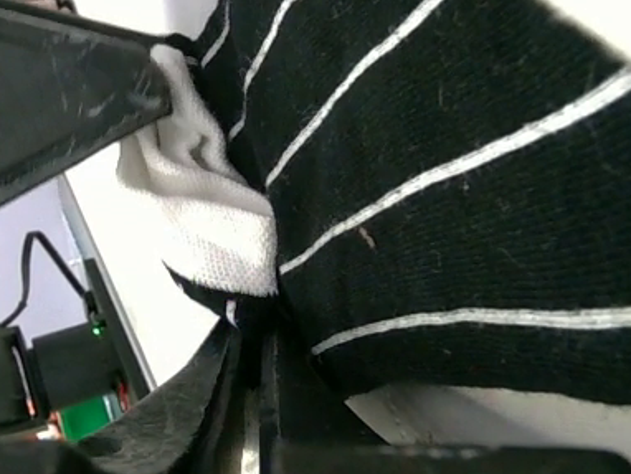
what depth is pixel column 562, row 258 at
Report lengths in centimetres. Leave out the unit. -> 7.1
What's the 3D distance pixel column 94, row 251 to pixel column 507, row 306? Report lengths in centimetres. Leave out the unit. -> 55.3
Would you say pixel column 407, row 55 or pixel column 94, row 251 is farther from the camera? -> pixel column 94, row 251
